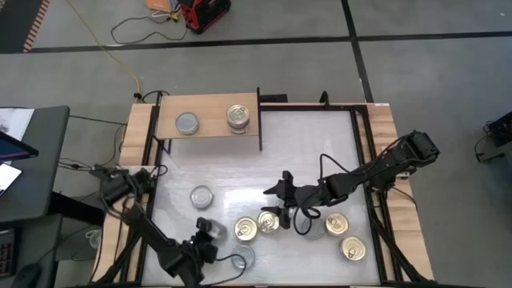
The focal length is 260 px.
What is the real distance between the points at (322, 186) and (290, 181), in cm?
12.8
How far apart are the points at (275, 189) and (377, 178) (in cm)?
36.3
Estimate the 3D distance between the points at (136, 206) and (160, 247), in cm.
14.0
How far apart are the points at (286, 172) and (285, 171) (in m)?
0.007
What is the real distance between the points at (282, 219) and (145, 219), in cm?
38.1
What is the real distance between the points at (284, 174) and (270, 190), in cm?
7.6
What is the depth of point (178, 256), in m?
0.720
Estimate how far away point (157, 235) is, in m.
0.683
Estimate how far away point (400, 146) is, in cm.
67.0
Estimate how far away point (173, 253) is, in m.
0.712
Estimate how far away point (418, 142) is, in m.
0.677
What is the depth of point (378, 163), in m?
0.685
